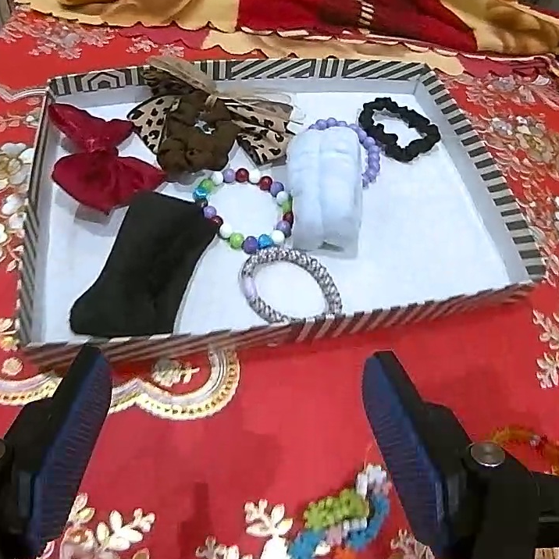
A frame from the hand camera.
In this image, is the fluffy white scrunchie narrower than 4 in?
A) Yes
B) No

A

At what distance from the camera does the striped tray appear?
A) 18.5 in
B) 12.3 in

B

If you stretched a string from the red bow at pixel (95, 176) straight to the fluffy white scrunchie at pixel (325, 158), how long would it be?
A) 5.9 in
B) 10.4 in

A

